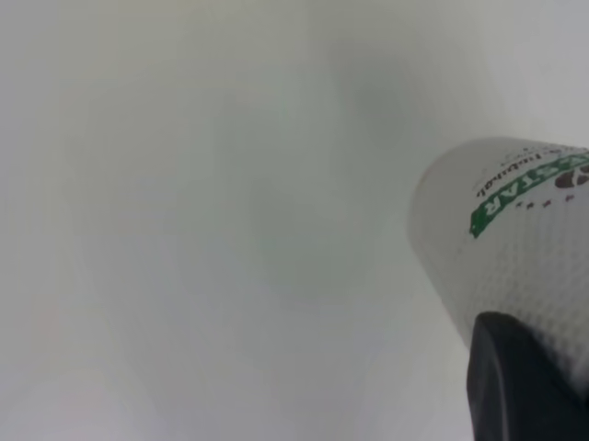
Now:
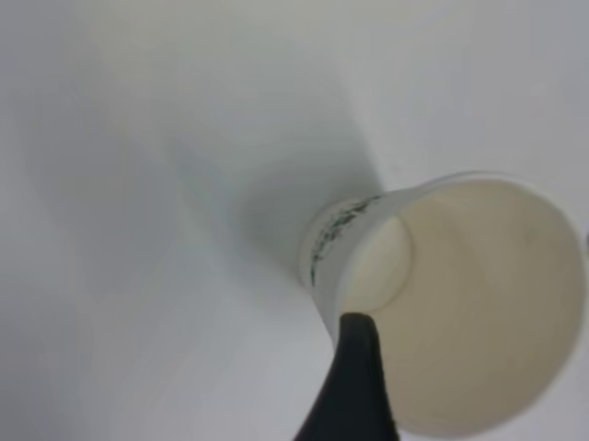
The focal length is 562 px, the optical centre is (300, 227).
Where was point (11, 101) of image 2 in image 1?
[200, 90]
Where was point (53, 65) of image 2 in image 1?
[230, 64]
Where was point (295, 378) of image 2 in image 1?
[390, 333]
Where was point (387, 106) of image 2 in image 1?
[501, 101]
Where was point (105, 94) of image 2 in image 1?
[263, 86]
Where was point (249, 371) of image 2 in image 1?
[352, 319]
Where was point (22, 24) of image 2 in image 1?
[212, 34]
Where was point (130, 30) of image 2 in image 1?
[285, 37]
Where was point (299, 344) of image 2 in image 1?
[396, 305]
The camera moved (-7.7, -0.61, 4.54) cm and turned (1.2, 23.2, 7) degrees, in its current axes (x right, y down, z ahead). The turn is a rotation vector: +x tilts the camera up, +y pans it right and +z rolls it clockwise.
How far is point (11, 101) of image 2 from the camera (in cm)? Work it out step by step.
In image 1: (200, 90)
Lens distortion: small
With the camera's turn undone = (200, 90) rotated by (-1.2, -23.2, -7) degrees = (-87, 110)
Disparity in x = -87 - 11 = -98 px
Pixels from centre = -87 - 300 = -387 px
Depth = (focal length * move right - pixels from centre * move ahead) / disparity = (562 * (-7.7) - (-387) * 4.54) / (-98) = (-4327.4 - (-1756.98)) / (-98) = -2570.42 / (-98) = 26.2 cm
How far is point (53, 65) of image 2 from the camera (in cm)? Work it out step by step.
In image 1: (230, 64)
Lens distortion: small
With the camera's turn undone = (230, 64) rotated by (-1.2, -23.2, -7) degrees = (-50, 79)
Disparity in x = -50 - 53 = -103 px
Pixels from centre = -50 - 300 = -350 px
Depth = (focal length * move right - pixels from centre * move ahead) / disparity = (562 * (-7.7) - (-350) * 4.54) / (-103) = (-4327.4 - (-1589)) / (-103) = -2738.4 / (-103) = 26.6 cm
